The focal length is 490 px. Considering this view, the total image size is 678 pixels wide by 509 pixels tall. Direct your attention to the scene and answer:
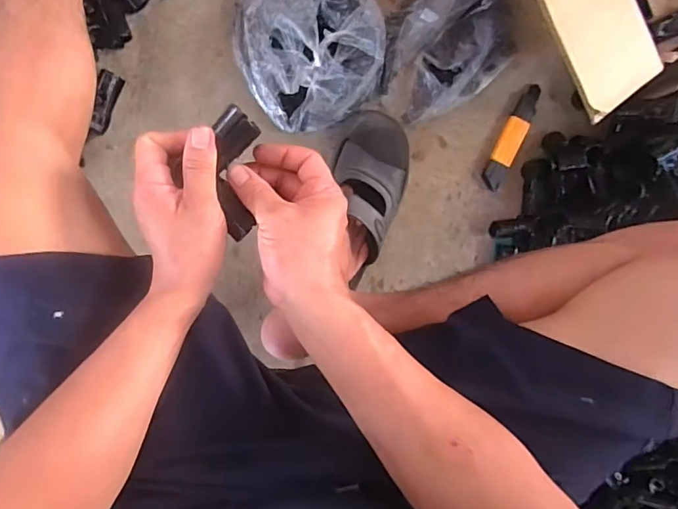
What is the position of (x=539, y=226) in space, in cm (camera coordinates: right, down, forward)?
(28.5, -3.9, 74.4)

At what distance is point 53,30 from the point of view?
46.6 centimetres

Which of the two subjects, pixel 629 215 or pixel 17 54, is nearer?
pixel 17 54

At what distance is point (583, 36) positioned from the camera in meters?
0.61

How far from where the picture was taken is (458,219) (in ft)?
2.48

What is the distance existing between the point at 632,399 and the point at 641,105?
47.2cm

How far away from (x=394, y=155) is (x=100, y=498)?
545 millimetres

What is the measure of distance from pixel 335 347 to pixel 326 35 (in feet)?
1.48

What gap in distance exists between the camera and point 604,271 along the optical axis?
451 mm

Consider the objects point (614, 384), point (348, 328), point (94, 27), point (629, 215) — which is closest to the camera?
point (348, 328)

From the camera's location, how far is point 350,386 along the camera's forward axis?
1.231 ft

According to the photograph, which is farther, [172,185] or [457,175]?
[457,175]

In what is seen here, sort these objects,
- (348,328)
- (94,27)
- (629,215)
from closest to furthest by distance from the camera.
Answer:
(348,328) → (94,27) → (629,215)

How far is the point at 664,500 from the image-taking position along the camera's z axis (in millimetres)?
784

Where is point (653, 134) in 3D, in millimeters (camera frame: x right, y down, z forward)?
(426, -163, 727)

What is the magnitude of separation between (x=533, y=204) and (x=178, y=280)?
56.1cm

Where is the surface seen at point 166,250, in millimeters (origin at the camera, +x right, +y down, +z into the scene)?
(-135, -3, 367)

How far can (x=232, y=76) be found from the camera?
0.69 meters

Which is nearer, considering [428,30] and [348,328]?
[348,328]

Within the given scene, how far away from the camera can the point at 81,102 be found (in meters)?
0.48

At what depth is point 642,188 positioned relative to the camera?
703 mm

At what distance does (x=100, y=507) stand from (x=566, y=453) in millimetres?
391

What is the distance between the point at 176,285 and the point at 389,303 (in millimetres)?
250
